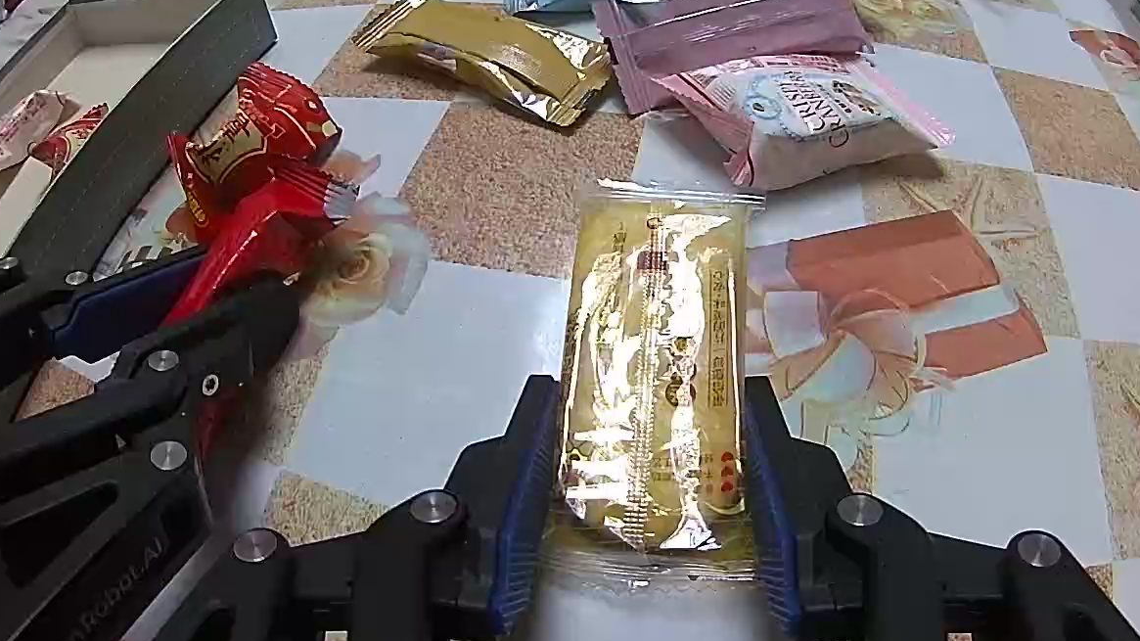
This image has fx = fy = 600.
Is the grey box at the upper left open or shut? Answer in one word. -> Open
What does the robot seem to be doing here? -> It seems to be picking up wrapped snacks and sorting or packing them into a box.
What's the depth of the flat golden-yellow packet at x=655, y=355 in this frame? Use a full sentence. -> From the viewpoint of this photo, the flat golden-yellow packet at x=655, y=355 is 11.8 centimeters away.
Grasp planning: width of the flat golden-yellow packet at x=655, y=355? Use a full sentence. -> To grasp the flat golden-yellow packet at x=655, y=355, the gripper must open about 3.5 centimeters.
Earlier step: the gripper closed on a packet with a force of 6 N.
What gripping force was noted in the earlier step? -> 6 N
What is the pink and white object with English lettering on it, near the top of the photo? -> It is a wrapped snack packet.
